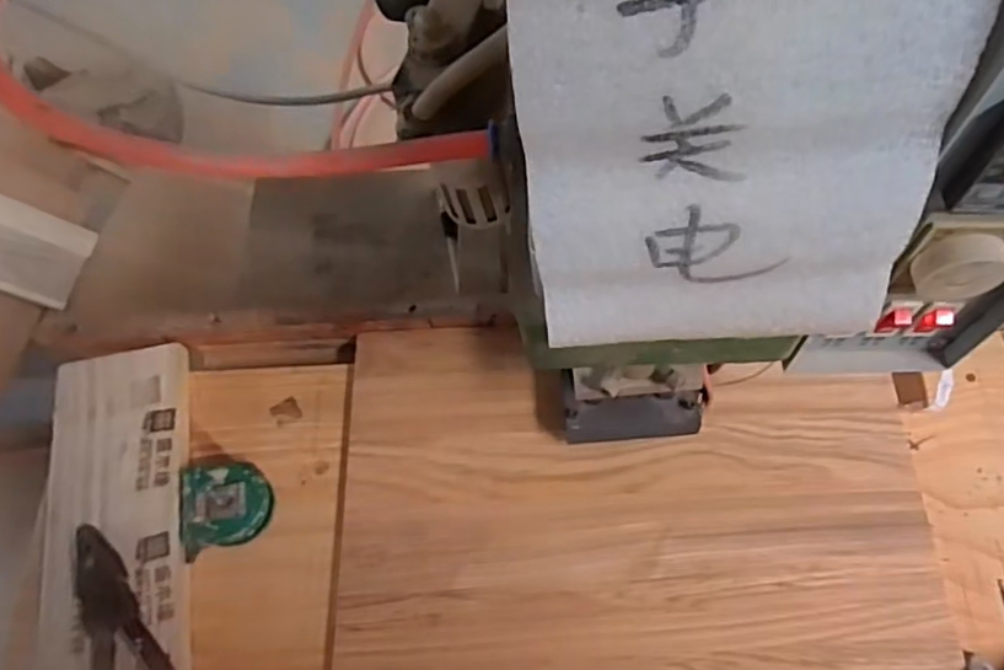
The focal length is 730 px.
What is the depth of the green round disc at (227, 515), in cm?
51.5
